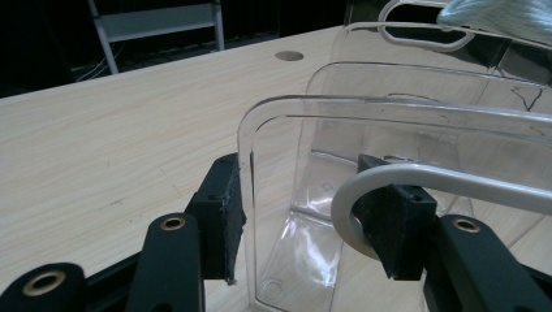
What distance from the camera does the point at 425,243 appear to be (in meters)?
0.074

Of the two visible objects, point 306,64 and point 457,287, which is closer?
point 457,287

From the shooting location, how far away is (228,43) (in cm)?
237.2

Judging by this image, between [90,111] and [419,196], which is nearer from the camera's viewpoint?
[419,196]

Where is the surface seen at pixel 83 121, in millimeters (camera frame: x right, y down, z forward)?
(-218, -40, 319)

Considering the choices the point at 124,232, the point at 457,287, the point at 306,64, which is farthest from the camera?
the point at 306,64

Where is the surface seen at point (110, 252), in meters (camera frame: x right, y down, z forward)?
(-0.116, 0.067, 0.196)

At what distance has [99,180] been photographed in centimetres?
24.9

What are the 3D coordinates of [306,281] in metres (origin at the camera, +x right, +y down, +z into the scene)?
(0.020, 0.082, 0.185)

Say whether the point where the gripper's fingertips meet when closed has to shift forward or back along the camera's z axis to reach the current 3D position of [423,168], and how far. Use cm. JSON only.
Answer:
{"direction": "back", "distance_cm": 3.2}

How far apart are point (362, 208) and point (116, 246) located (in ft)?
0.600

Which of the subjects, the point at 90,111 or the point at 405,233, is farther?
the point at 90,111

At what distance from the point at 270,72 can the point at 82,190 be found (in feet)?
0.977

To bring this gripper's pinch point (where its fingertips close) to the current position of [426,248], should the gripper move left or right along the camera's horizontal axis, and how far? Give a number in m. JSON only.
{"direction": "right", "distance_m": 0.030}

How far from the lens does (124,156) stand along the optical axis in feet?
0.900

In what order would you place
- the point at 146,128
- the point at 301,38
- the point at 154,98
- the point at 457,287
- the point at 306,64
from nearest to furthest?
the point at 457,287 → the point at 146,128 → the point at 154,98 → the point at 306,64 → the point at 301,38

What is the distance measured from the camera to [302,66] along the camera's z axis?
45.5 centimetres

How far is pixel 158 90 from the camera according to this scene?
0.380m

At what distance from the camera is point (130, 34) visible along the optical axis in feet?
5.665

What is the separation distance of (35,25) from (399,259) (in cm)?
165.0

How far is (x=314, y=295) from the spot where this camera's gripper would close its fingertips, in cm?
10.4

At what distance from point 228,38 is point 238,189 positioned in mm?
2550

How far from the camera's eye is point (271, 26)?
2.581 meters

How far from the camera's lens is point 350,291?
180mm

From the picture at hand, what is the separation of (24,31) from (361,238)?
1.692 metres

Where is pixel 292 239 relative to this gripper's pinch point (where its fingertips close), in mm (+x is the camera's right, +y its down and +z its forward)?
(2, 54, 93)
